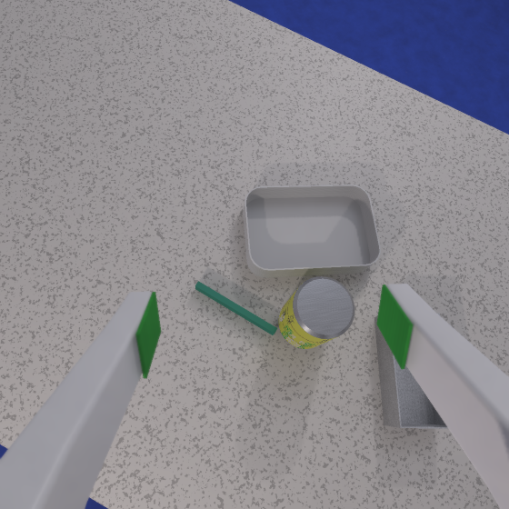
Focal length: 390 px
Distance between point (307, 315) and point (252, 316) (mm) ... 107
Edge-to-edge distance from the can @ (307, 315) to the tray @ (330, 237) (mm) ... 32
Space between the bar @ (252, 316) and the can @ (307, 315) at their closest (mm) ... 5
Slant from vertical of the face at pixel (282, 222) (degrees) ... 90
